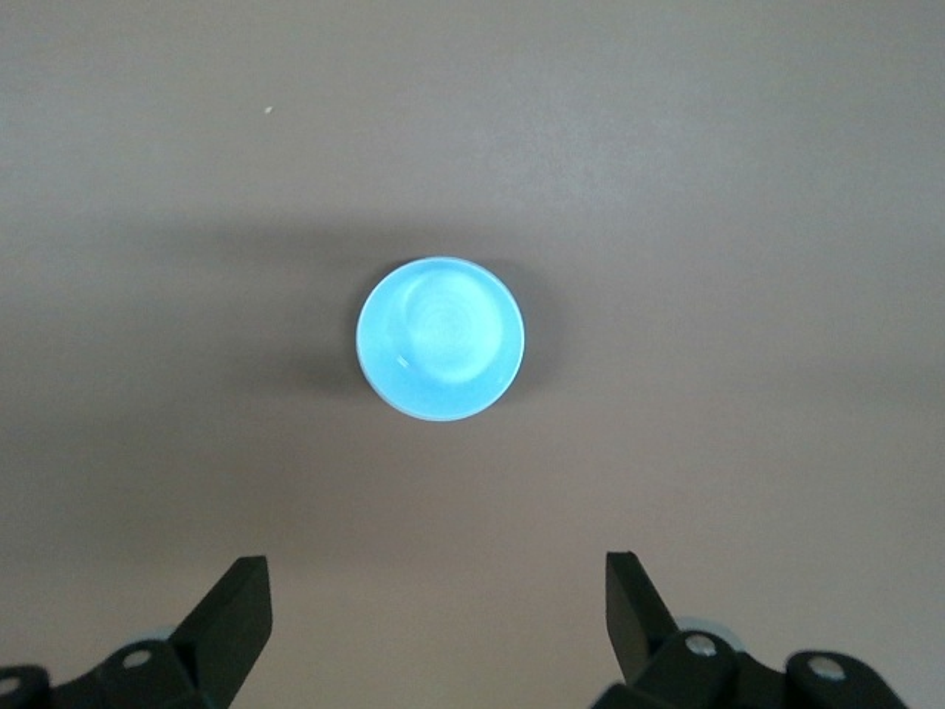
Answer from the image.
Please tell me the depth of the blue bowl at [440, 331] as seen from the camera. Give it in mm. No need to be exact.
roughly 456 millimeters
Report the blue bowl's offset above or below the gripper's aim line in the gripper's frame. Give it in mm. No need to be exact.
45 millimeters up
